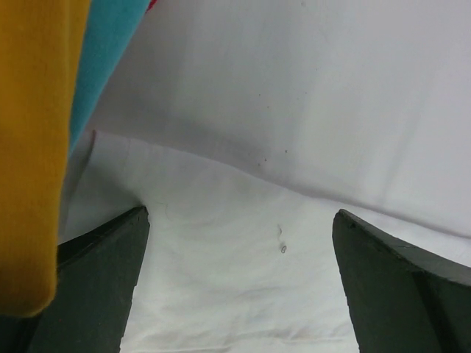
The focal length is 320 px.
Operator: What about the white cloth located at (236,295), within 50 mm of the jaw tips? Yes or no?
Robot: no
